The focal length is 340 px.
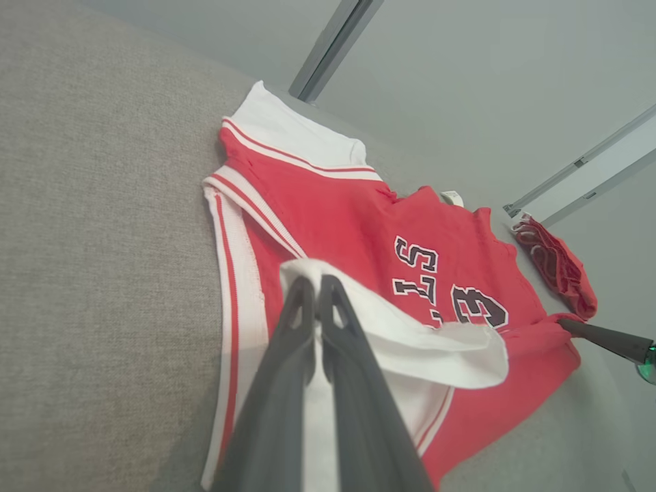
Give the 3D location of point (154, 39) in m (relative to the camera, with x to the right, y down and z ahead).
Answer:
(-0.146, -0.173, 0.271)

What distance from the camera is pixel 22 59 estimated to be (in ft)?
0.596

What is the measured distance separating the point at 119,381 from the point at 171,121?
0.549 feet

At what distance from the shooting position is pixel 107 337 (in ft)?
0.432

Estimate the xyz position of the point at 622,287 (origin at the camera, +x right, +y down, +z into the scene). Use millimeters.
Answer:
(845, 119, 966)

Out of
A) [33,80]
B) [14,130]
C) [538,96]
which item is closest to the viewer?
[14,130]

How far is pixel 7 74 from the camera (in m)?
0.170

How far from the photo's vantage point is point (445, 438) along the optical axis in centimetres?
19.7

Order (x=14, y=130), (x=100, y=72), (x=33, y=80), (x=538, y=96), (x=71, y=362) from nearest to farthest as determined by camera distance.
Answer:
1. (x=71, y=362)
2. (x=14, y=130)
3. (x=33, y=80)
4. (x=100, y=72)
5. (x=538, y=96)

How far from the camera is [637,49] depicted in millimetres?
777

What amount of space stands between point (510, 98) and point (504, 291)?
0.675 metres

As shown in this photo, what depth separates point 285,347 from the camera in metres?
0.075

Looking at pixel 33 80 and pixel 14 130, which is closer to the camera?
pixel 14 130

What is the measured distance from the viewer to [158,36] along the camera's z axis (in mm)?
278

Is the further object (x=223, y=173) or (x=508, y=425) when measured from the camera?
(x=508, y=425)

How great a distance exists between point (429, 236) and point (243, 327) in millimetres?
201

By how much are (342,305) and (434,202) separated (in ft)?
0.905

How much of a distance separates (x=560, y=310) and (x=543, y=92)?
62.1cm

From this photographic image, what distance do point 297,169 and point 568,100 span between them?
959 mm

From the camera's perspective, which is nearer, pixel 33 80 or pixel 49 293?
pixel 49 293

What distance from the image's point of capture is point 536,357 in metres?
0.326

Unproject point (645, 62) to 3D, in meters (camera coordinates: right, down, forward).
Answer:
(0.802, -0.464, 0.817)

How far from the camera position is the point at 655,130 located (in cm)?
98.0
